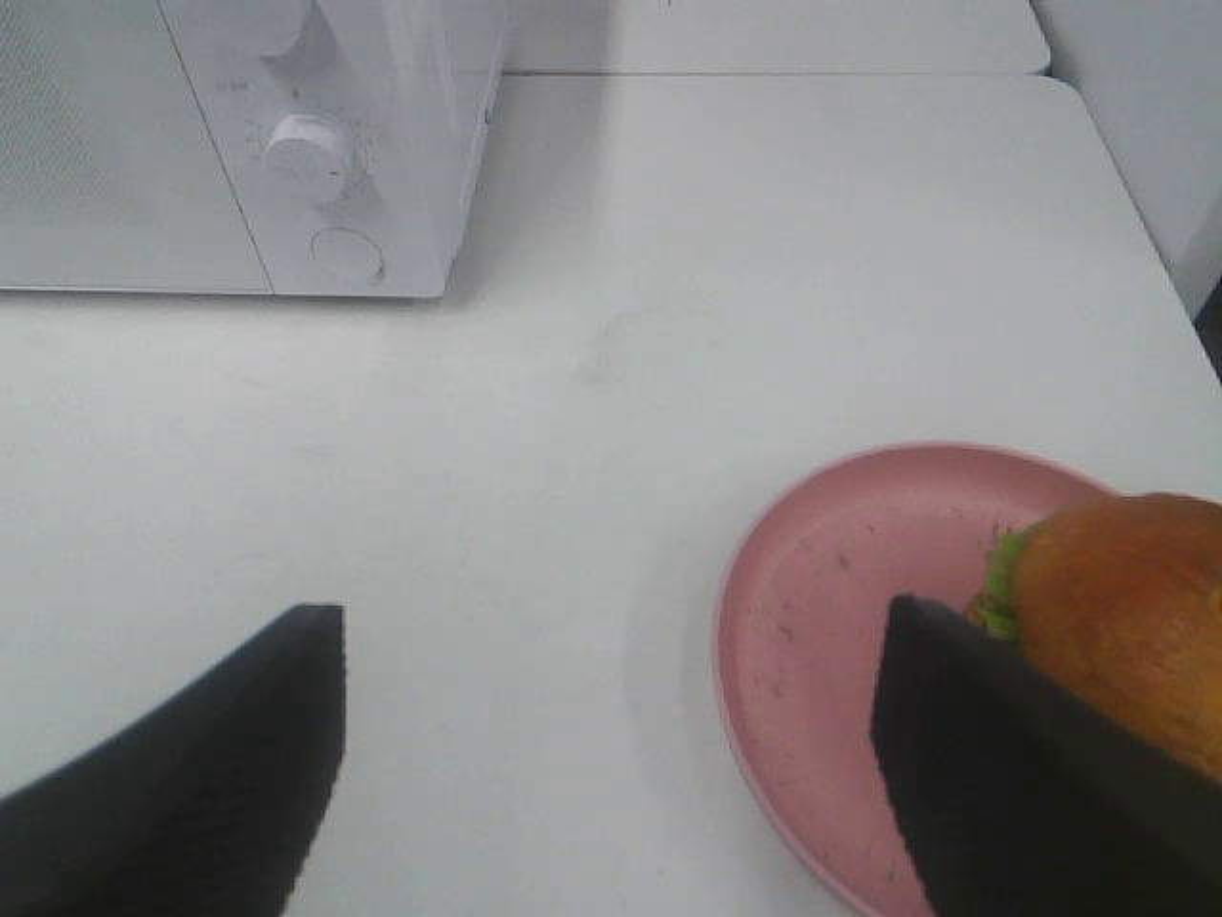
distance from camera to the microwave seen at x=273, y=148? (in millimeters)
I'd say 420 millimeters.
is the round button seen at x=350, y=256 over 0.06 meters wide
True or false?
false
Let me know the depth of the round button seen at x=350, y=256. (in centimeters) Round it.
Looks like 49 centimeters.
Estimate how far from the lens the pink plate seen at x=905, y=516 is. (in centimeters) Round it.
About 43 centimeters.
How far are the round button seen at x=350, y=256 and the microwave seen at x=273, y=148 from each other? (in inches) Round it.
It comes to 3 inches.
